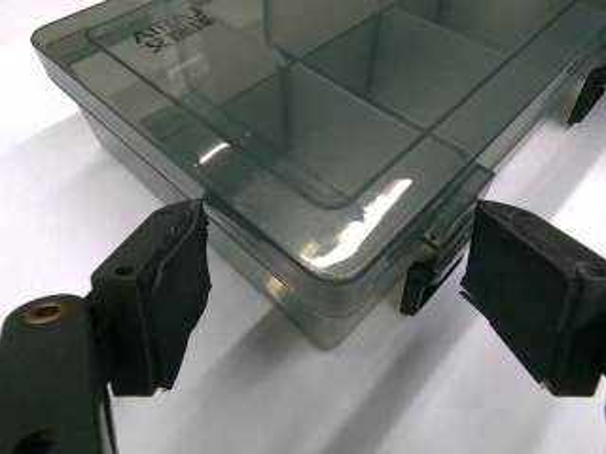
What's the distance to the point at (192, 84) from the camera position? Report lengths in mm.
122 millimeters.
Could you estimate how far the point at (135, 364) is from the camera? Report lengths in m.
0.069 meters.
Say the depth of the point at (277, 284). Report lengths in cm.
10.7 centimeters.
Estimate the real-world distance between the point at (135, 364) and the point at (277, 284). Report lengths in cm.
4.5 centimeters.
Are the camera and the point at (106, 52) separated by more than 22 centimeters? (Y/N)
N.
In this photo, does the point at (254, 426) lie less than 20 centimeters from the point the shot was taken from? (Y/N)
Y.
